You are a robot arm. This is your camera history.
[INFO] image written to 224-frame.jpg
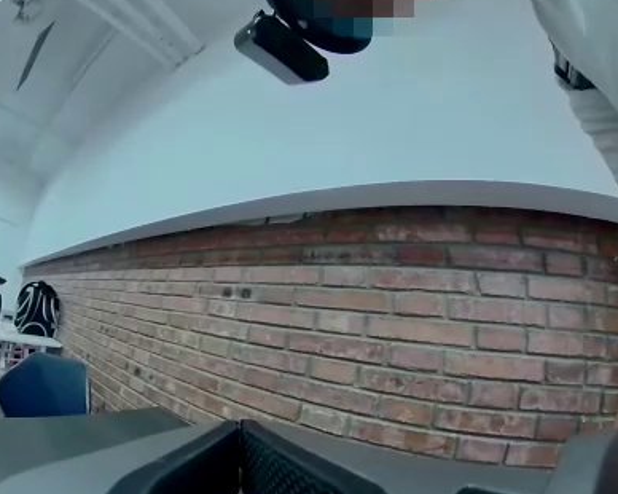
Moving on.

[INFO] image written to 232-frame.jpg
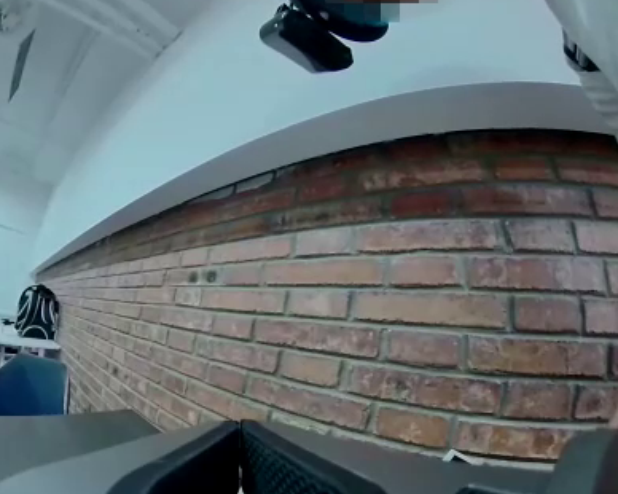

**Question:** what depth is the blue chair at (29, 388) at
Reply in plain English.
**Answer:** The depth of the blue chair at (29, 388) is 406 millimeters.

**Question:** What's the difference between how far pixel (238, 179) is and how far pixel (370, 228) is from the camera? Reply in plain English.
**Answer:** Subtracting the depth of pixel (370, 228) from that of pixel (238, 179) gives 122 millimeters.

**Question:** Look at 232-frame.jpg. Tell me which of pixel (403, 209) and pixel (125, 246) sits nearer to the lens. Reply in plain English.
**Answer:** From the camera's viewpoint, the closer of pixel (403, 209) and pixel (125, 246) is pixel (403, 209).

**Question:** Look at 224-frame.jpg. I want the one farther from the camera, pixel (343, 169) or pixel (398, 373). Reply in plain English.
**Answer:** Between pixel (343, 169) and pixel (398, 373), the object deeper in the scene is pixel (343, 169).

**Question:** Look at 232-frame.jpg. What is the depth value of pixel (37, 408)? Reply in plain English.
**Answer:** Seen from the camera, pixel (37, 408) lies at a depth of 385 millimeters.

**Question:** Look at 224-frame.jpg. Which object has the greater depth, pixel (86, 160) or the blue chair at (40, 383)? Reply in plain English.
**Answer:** As for pixel (86, 160) and the blue chair at (40, 383), the farther away is pixel (86, 160).

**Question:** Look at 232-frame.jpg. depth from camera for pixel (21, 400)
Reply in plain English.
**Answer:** The camera sees pixel (21, 400) at a depth of 360 millimeters.

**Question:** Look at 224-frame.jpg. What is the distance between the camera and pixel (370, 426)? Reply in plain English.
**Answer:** Pixel (370, 426) lies at roughly 455 millimeters from the camera.

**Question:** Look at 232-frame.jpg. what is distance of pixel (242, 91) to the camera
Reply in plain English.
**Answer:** Pixel (242, 91) is at a depth of 560 millimeters.

